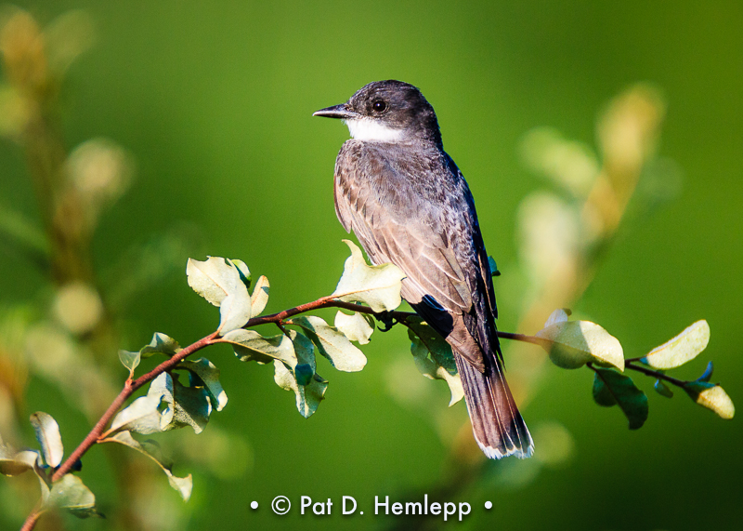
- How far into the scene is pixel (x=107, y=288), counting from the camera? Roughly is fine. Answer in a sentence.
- Its depth is about 0.34 m.
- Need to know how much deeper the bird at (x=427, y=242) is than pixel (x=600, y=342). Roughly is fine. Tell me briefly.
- Around 0.13 m, I think.
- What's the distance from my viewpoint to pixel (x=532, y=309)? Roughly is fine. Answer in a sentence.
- The depth is 0.35 m.
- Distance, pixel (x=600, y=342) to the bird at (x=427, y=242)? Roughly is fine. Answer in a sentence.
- That's roughly 0.14 m.
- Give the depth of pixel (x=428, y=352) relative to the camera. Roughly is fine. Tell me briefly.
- Roughly 0.34 m.
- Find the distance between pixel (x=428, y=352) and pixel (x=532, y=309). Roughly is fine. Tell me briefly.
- About 0.04 m.
